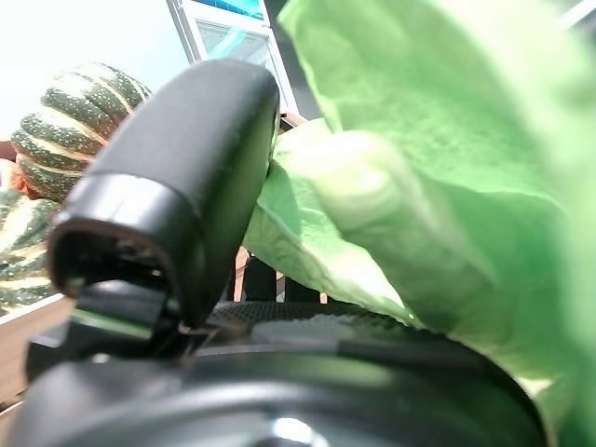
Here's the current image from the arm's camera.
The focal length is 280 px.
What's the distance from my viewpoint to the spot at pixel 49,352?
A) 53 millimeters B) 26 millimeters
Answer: A
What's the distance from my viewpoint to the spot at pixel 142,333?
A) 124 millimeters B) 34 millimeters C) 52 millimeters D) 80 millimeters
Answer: C
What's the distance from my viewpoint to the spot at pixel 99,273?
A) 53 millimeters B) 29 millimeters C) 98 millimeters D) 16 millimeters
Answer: A
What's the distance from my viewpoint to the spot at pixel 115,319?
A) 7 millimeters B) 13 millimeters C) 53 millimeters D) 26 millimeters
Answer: C
